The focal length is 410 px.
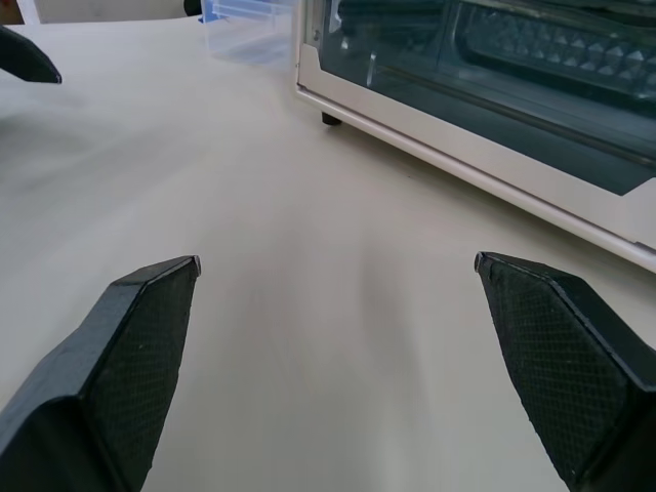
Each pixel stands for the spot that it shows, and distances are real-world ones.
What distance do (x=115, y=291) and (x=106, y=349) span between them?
1.6 cm

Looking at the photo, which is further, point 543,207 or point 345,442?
point 543,207

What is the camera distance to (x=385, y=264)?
0.679 feet

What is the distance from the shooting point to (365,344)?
0.17 meters

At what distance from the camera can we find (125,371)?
0.06 metres

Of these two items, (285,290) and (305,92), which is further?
(305,92)

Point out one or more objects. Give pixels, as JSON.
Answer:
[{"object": "ridged metal tray", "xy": [560, 46]}]

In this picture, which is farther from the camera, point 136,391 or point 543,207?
point 543,207

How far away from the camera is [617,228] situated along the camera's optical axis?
0.20m

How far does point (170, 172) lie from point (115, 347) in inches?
8.58

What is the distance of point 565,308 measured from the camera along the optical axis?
0.228 feet

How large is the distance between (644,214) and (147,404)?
8.60 inches

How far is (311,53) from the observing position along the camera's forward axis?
0.961ft

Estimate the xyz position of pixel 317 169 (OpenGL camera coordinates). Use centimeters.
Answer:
(-0.4, 5.3, -28.3)

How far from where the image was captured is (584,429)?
64 millimetres

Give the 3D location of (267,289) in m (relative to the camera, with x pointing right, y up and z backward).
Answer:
(-0.025, -0.020, -0.184)

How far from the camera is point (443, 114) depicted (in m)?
0.24

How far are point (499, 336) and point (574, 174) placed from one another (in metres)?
0.15
